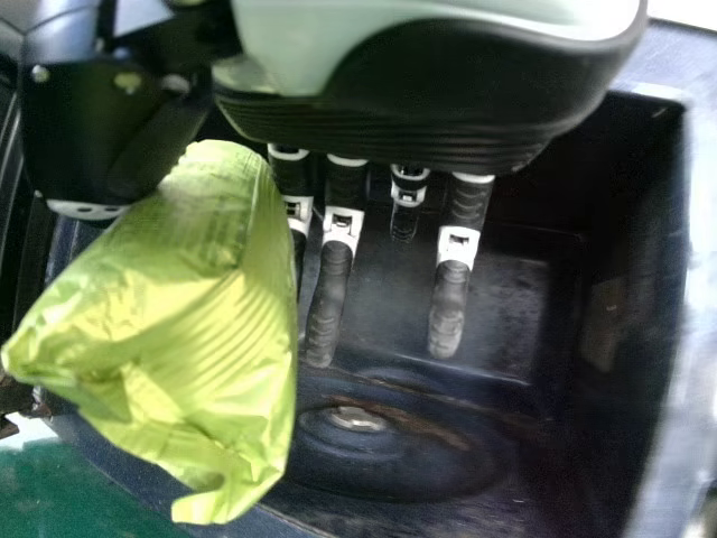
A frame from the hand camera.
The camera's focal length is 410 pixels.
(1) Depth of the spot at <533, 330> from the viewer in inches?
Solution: 15.1
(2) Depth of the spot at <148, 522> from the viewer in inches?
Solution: 6.1
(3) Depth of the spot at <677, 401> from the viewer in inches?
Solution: 3.9
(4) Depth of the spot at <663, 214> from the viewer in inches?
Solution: 5.2
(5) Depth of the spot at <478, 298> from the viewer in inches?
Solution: 16.1
